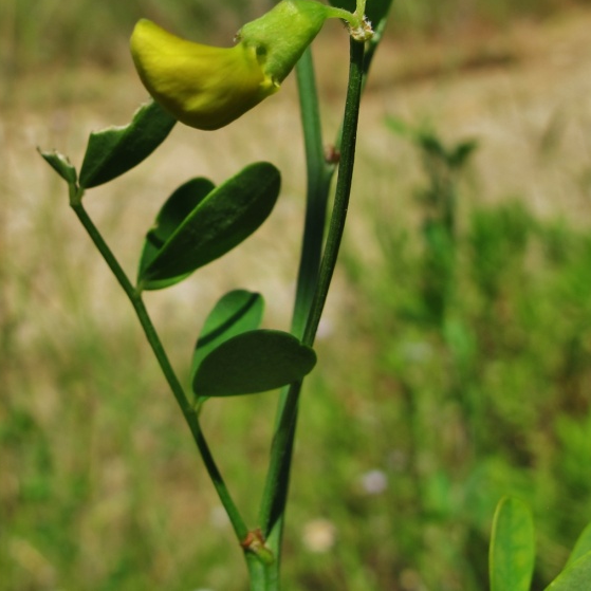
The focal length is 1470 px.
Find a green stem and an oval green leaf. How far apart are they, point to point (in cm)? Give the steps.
Green stem: pixel (315, 310), depth ≈ 12.4 cm
Oval green leaf: pixel (217, 223), depth ≈ 13.3 cm
Gap in the image plane ≈ 1.1 cm
Depth gap = 13.3 - 12.4 = 0.9 cm
Distance = √(gap in the image plane² + depth gap²) = √(1.1² + 0.9²) = 1.4 cm
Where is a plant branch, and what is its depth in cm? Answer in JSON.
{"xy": [162, 362], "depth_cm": 13.1}
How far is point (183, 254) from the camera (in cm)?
13.6
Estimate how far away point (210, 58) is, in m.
0.114
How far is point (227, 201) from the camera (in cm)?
13.2
